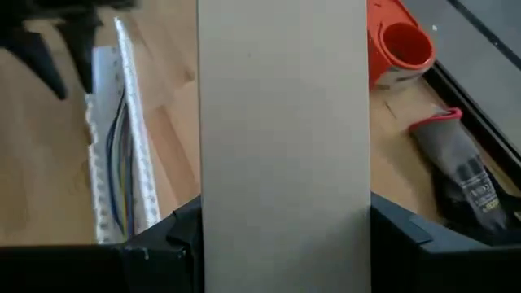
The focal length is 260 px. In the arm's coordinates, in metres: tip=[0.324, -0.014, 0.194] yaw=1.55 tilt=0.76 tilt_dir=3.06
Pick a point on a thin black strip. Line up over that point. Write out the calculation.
Thin black strip: pixel (492, 141)
Where the gripper would land: (285, 192)
Offset right in the image ≈ 0.315 m
Offset up in the image ≈ 0.120 m
Image right, in the arm's axes = (cos(yaw), sin(yaw)) = (cos(1.55), sin(1.55)) = (0.021, 1.000)
Image up, in the arm's axes = (-sin(yaw), cos(yaw)) = (-1.000, 0.021)
Move = offset right × image right + offset up × image up = 0.315 × (0.021, 1.000) + 0.120 × (-1.000, 0.021) = (-0.113, 0.318) m
Goal = tip + move = (0.324, -0.014) + (-0.113, 0.318) = (0.211, 0.304) m
Distance to move = √((-0.113)² + 0.318²) = 0.337 m
Lined up before the move (within 0.02 m)? 0.337 ≥ 0.02, so no
